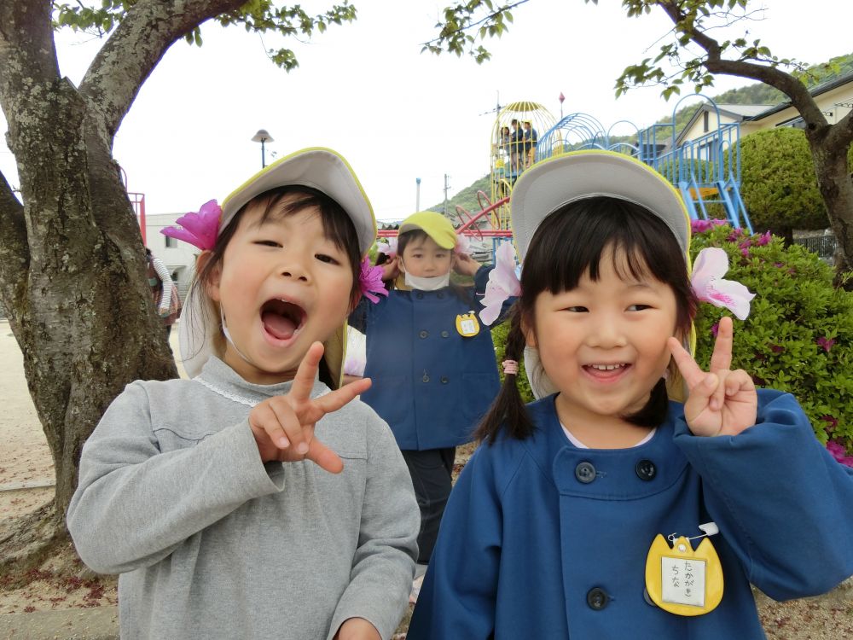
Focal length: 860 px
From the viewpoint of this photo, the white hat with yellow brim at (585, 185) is 978 millimetres away.
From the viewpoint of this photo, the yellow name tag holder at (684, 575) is 848 millimetres away.
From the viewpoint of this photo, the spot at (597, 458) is 907 millimetres away.
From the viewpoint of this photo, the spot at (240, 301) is 931 millimetres away.
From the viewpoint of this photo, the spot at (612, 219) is 940 millimetres away.
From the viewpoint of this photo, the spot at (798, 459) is 775 millimetres away.
